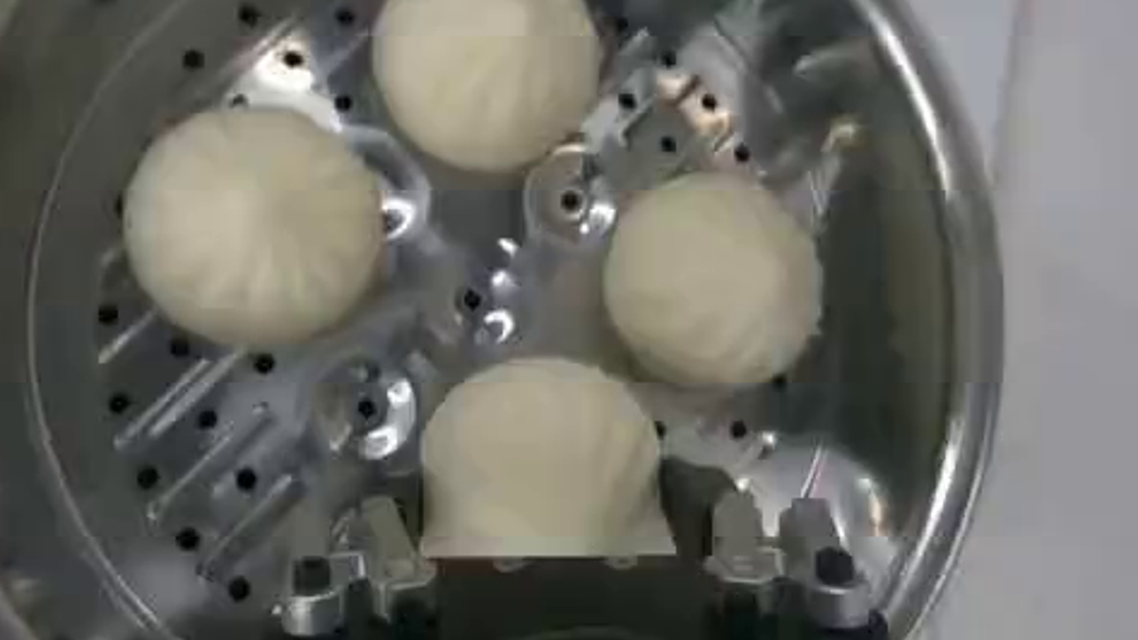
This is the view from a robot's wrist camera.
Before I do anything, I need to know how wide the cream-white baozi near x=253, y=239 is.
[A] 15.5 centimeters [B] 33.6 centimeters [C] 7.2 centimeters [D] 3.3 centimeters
[C] 7.2 centimeters
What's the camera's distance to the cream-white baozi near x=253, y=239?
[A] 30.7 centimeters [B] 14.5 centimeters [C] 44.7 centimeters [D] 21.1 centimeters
[D] 21.1 centimeters
